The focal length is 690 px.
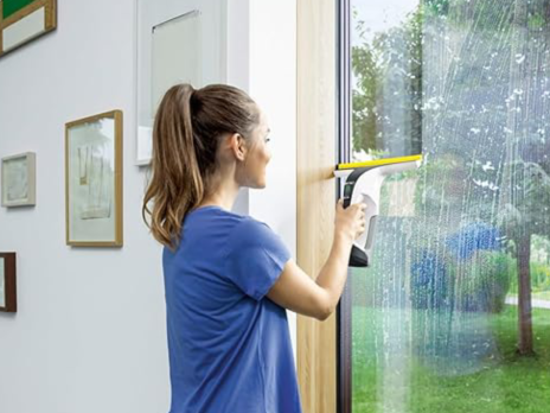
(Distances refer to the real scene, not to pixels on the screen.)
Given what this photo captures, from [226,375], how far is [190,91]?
1.62 feet

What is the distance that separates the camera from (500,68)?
3.93ft

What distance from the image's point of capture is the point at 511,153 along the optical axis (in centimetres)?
118

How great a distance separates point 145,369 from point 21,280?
705 mm

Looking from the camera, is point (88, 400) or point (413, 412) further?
point (88, 400)

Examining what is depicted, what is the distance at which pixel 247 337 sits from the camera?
116cm

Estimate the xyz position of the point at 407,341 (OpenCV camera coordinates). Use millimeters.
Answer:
(261, 266, 1349)

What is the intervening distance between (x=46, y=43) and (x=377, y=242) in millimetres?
1196

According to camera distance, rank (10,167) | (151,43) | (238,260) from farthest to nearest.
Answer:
1. (10,167)
2. (151,43)
3. (238,260)

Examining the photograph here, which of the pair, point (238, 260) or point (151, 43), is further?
point (151, 43)

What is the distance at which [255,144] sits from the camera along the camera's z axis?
4.03 feet

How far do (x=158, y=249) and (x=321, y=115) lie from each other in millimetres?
487

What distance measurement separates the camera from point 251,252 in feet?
3.64

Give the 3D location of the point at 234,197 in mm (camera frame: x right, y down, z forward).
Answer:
(-74, -16, 1261)

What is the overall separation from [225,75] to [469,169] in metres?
0.52

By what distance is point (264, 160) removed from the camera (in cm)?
125

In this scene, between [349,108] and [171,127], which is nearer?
[171,127]

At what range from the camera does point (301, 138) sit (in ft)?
4.66

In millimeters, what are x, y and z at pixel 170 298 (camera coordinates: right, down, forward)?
(-190, 166, 1255)

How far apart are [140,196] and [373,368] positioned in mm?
676

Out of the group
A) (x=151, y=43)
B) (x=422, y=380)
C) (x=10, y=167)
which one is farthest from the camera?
(x=10, y=167)

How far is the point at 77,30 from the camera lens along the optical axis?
1.89 metres

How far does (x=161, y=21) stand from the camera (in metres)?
1.58
